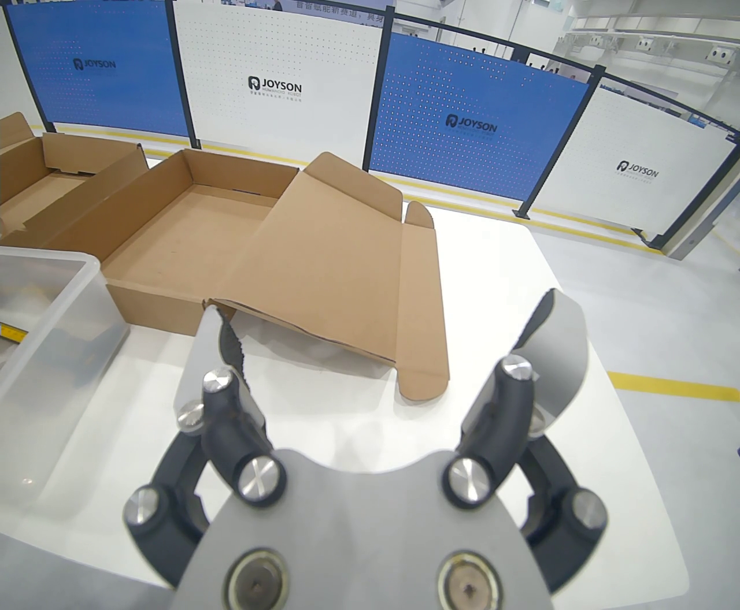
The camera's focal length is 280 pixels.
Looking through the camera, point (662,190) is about 84.8 inches away.
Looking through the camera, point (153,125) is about 86.6 inches away.
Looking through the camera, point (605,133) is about 76.6 inches away.
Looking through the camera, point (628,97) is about 69.6 inches away.
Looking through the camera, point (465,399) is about 12.1 inches away.
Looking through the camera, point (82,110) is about 83.0 inches away.
